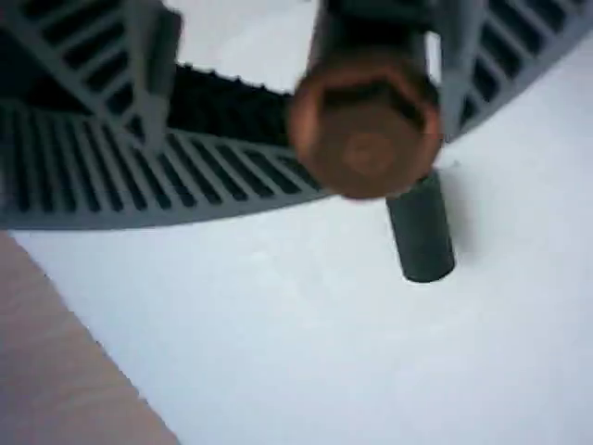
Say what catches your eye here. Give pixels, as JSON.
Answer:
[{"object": "dark sleeve", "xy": [422, 232]}]

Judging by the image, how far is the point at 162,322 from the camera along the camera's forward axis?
0.786 feet
